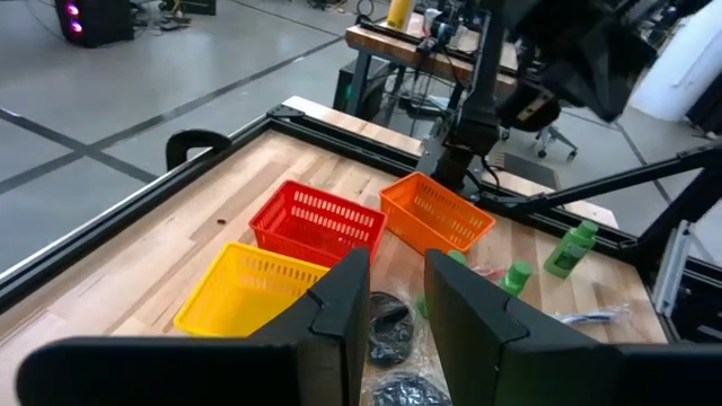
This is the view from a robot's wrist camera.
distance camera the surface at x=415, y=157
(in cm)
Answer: 73.7
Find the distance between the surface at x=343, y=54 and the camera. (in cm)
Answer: 401.6
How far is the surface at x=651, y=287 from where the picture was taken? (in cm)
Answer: 59.1
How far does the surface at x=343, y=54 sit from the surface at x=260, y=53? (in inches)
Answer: 37.7
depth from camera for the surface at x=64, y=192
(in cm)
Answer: 159.3
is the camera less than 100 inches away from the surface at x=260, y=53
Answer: No
